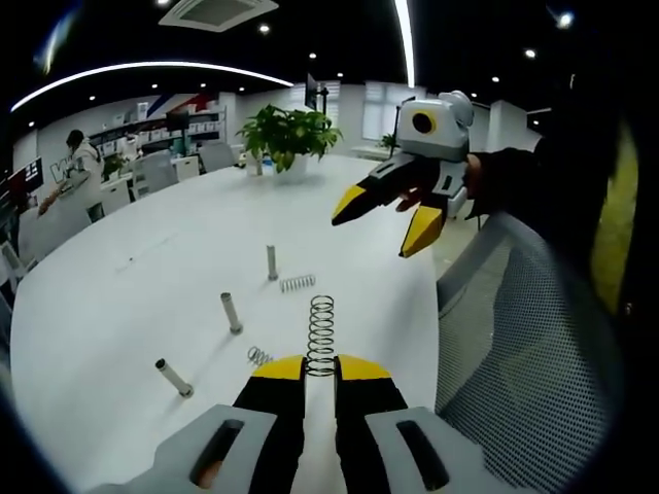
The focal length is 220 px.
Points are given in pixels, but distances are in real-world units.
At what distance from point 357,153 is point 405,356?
3.783m

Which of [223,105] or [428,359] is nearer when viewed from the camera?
[428,359]

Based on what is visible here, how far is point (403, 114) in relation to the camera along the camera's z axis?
18.5cm

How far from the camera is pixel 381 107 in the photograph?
4.479 m

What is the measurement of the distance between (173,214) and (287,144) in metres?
0.464

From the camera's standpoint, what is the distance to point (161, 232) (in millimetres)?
457

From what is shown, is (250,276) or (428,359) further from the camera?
(250,276)

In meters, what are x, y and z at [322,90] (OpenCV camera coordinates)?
(-0.023, -1.712, 1.773)

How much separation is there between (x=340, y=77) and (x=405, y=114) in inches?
244.65

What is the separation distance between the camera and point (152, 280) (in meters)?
0.296

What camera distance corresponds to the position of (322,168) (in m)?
1.195

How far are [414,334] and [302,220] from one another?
0.376 meters

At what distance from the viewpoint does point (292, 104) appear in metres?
5.137

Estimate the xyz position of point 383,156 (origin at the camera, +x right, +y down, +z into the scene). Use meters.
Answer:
(0.914, -1.541, 3.065)

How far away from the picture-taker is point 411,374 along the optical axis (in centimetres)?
19.7

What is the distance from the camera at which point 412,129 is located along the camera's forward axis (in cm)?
19.0

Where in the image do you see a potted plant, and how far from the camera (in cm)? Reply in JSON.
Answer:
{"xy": [289, 133], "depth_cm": 68.7}

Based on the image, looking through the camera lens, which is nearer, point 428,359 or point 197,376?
point 197,376
